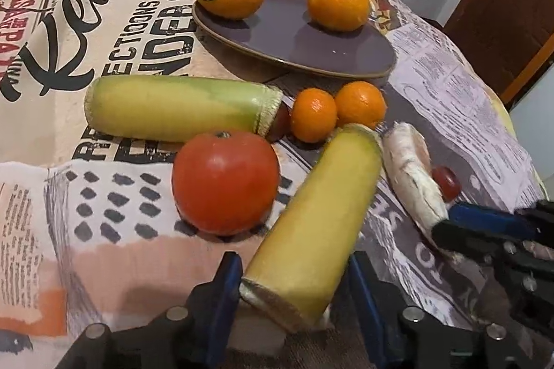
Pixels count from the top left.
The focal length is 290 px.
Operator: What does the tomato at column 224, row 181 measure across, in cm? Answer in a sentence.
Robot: From the image, the width of the tomato at column 224, row 181 is estimated at 4.7 centimetres.
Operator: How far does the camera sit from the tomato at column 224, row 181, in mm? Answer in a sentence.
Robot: The distance from the camera to the tomato at column 224, row 181 is 111 millimetres.
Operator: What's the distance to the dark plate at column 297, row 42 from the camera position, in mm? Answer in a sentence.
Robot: The range from the camera to the dark plate at column 297, row 42 is 240 millimetres.
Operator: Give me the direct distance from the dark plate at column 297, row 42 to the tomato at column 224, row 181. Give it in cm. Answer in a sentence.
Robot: The tomato at column 224, row 181 lies at a distance from the dark plate at column 297, row 42 of about 18.5 centimetres.
